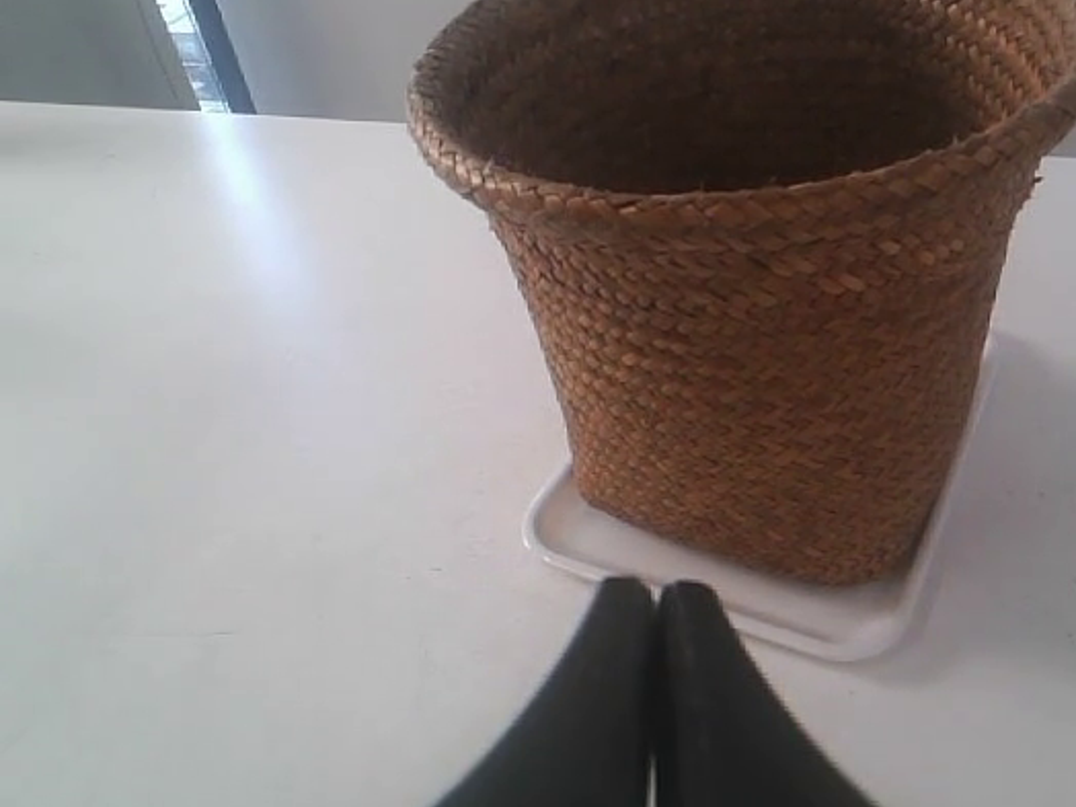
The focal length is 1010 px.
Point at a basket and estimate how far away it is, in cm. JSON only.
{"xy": [746, 155], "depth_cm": 54.3}
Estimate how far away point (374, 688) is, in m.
0.451
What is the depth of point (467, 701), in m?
0.441
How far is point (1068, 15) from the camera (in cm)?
36.4
